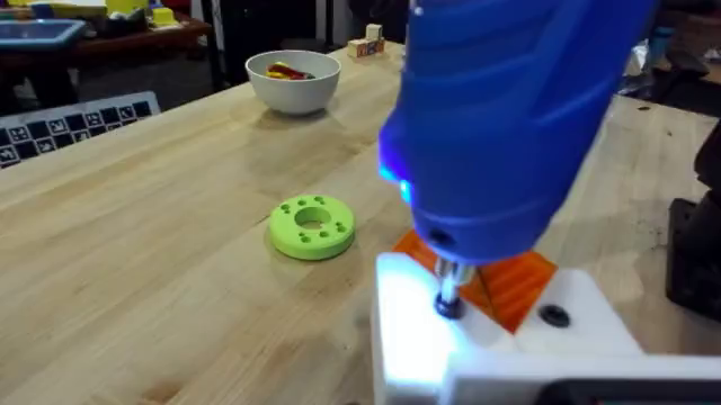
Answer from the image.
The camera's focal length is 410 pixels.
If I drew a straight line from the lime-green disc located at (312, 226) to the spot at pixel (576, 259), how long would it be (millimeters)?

279 millimeters

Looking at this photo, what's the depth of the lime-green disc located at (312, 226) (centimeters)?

43.8 centimeters

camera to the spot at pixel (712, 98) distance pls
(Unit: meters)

1.359 meters

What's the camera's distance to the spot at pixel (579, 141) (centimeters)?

10.2 centimeters

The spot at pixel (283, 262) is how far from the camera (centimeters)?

39.9 centimeters

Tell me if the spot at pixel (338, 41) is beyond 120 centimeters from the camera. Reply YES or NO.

YES

